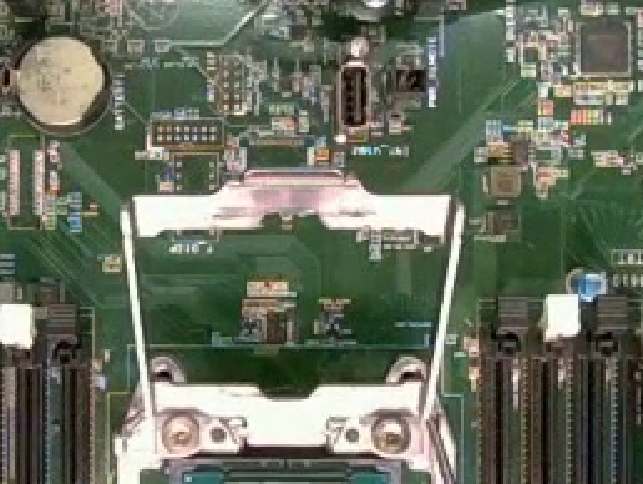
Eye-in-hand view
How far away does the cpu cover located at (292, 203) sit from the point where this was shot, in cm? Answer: The distance between the lens and the cpu cover located at (292, 203) is 22.4 centimetres.
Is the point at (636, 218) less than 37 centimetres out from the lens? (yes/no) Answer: yes
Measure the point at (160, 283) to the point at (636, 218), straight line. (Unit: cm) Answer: The segment joining the point at (160, 283) and the point at (636, 218) has a length of 10.9 centimetres.
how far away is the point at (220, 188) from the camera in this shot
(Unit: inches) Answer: The point at (220, 188) sits 8.8 inches from the camera.
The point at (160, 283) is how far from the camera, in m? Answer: From where the picture was taken, the point at (160, 283) is about 0.222 metres away.
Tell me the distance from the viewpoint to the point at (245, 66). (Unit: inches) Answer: The estimated depth of the point at (245, 66) from the camera is 8.9 inches.
